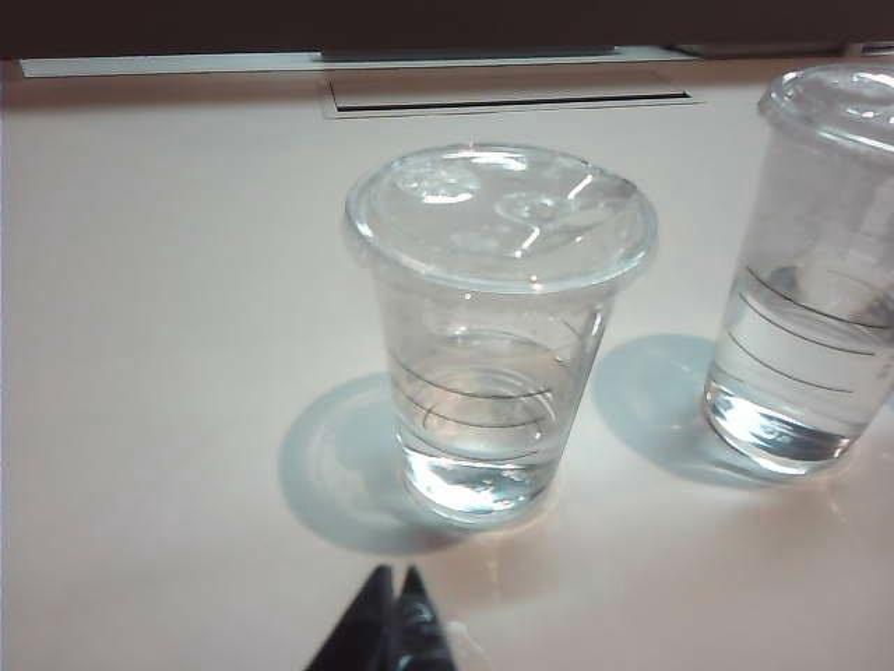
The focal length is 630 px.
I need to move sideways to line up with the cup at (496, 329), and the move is 2 centimeters to the right.
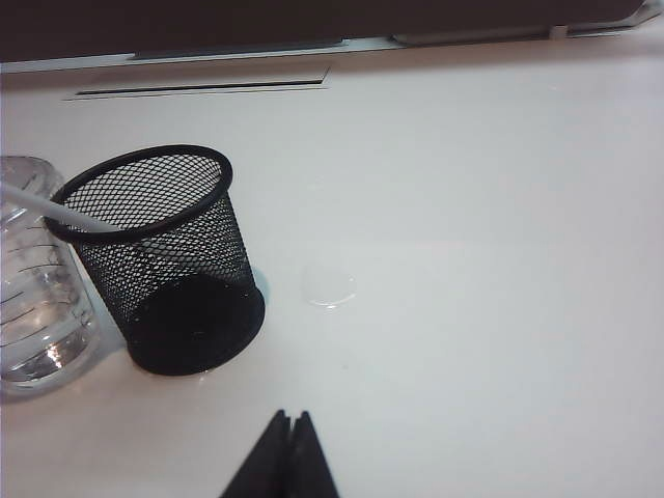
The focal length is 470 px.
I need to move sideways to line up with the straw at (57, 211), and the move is 12 centimeters to the left.
